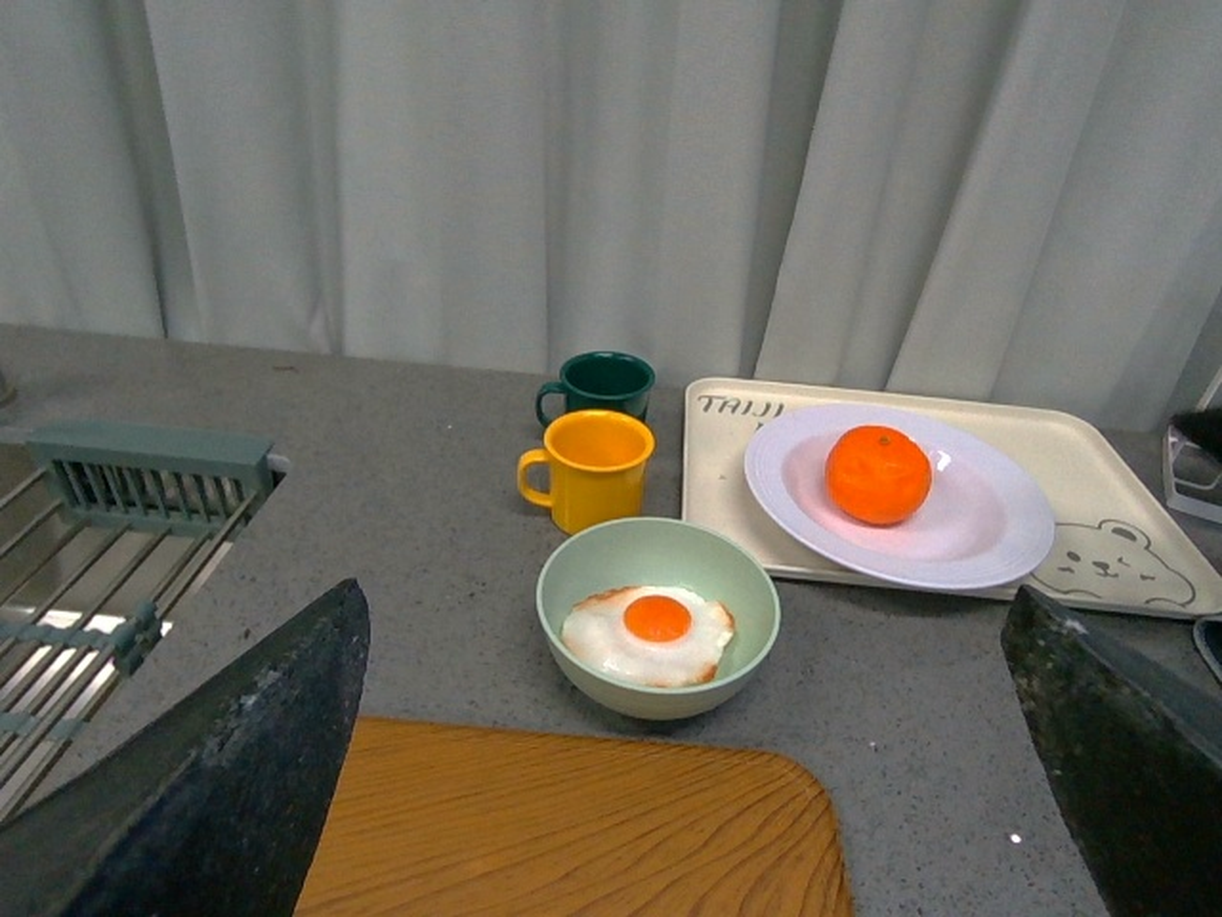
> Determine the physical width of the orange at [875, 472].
Looks like 7.3cm.
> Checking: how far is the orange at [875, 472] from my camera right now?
About 54.4cm.
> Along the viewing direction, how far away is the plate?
It's 57.5cm away.
